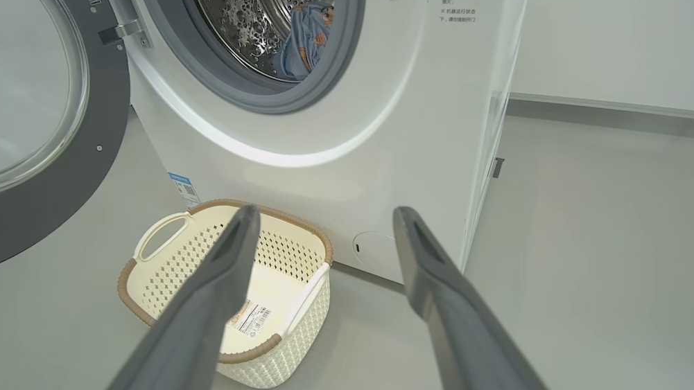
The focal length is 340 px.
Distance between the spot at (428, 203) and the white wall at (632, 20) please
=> Close to 72.1 cm.
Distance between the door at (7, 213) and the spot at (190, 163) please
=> Close to 28.5 cm.
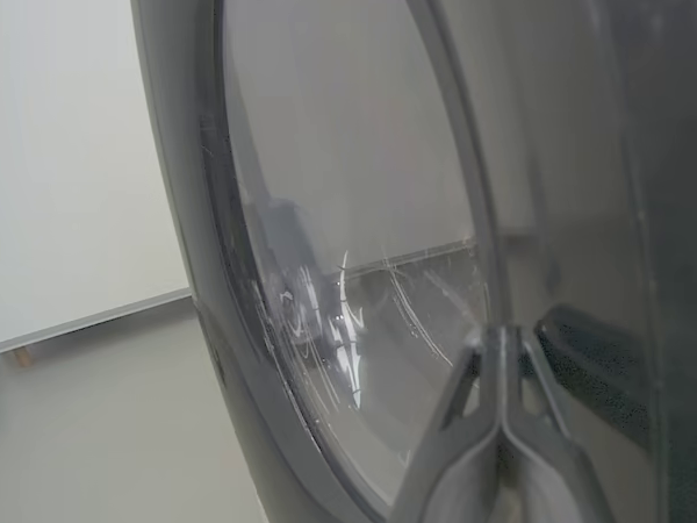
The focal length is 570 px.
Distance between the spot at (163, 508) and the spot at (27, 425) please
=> Close to 36.8 cm.
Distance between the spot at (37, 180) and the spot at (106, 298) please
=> Close to 24.5 cm.
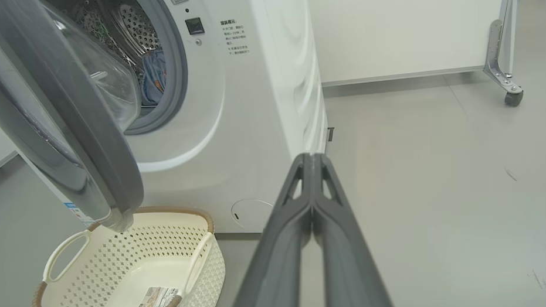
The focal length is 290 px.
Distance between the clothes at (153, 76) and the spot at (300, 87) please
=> Close to 29.3 cm.
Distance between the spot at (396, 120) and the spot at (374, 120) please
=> Close to 7.3 cm.
